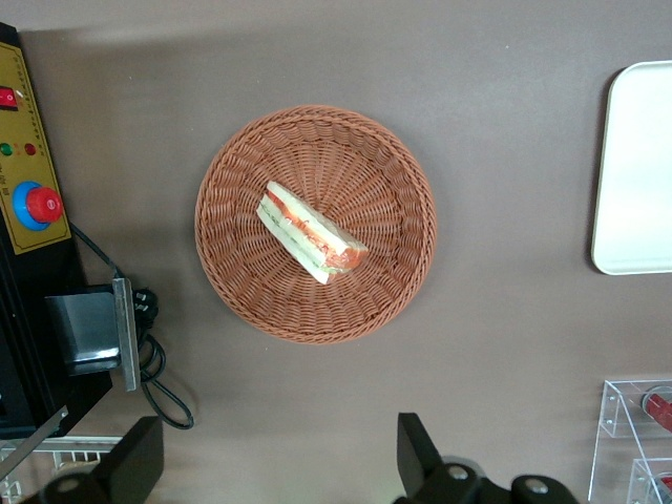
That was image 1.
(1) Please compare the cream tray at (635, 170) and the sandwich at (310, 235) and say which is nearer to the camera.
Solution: the sandwich
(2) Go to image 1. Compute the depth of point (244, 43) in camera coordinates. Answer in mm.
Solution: about 493 millimetres
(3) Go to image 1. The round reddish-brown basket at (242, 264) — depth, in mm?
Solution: about 548 millimetres
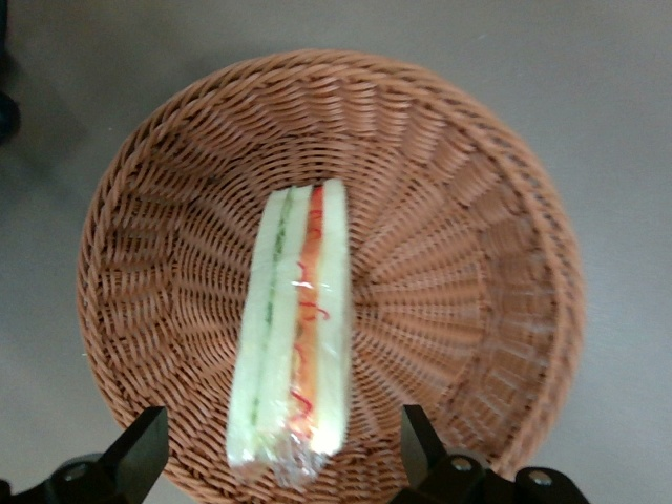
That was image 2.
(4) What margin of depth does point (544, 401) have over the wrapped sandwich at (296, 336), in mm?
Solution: about 42 millimetres
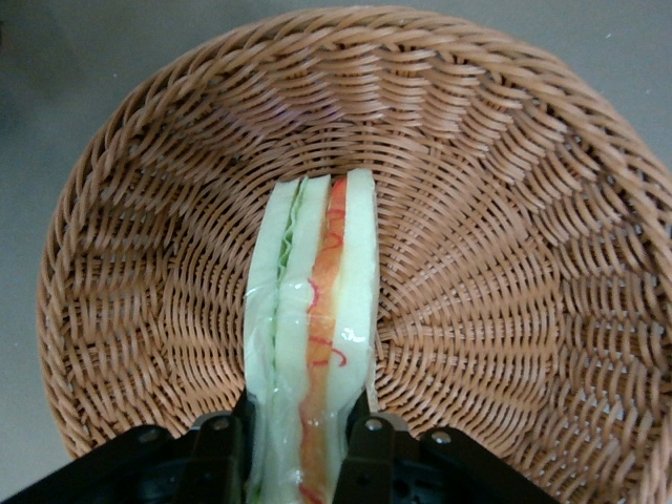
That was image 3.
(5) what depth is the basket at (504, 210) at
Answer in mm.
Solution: about 201 millimetres
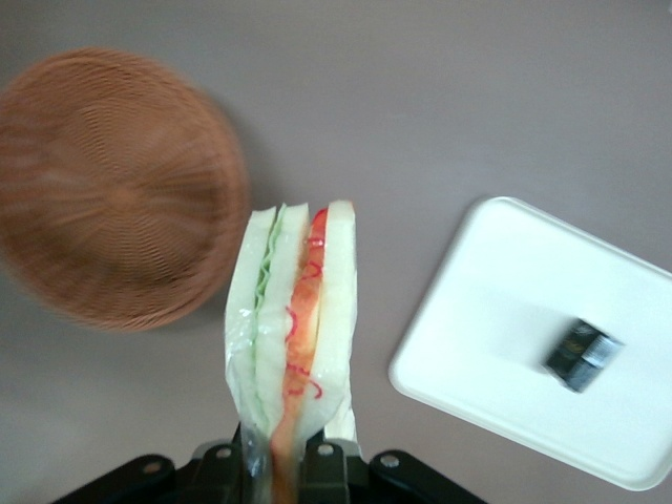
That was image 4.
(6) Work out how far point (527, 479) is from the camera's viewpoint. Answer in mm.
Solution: about 525 millimetres
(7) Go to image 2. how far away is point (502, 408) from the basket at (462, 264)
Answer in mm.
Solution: about 91 millimetres
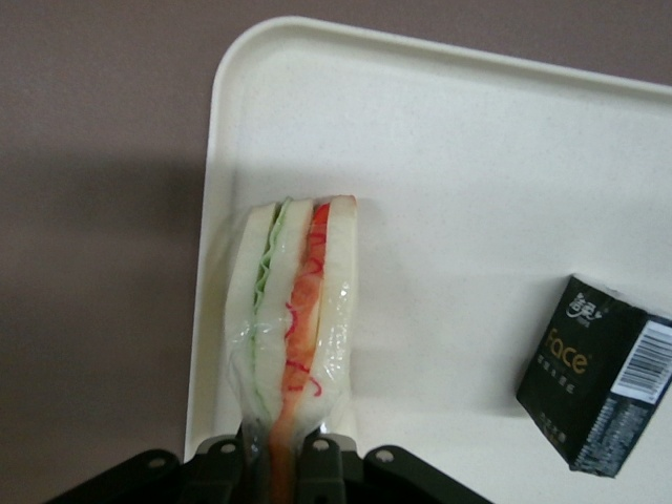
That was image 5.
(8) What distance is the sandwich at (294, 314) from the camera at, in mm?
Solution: about 133 millimetres
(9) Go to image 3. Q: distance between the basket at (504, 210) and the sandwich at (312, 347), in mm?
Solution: about 122 millimetres
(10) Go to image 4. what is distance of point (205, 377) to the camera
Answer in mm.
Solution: about 518 millimetres
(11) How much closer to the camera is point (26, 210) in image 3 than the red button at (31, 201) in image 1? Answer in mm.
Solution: 223 millimetres
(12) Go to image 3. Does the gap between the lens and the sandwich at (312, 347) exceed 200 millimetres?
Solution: no
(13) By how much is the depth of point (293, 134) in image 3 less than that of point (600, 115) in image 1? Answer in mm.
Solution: 300 millimetres
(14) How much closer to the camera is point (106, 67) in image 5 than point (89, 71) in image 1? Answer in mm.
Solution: 325 millimetres
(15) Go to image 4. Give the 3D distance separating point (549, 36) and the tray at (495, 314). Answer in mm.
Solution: about 309 millimetres
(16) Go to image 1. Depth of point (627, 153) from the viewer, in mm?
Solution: about 513 millimetres
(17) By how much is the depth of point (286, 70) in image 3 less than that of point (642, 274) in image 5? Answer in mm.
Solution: 33 millimetres
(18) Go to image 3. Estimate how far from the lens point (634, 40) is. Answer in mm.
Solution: about 196 millimetres
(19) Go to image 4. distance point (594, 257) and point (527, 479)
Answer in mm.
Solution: about 297 millimetres
